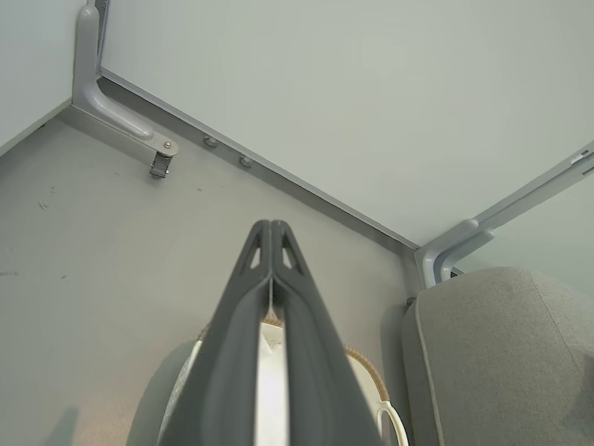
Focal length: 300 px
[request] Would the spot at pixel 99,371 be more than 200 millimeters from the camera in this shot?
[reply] yes
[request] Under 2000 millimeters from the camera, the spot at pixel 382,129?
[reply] yes
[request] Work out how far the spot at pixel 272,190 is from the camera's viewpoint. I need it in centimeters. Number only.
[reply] 86.6
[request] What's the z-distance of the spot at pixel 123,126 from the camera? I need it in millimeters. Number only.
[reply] 588
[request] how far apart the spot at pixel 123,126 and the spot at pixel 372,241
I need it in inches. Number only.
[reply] 29.9
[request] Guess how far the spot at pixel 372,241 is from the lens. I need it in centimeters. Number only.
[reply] 98.6
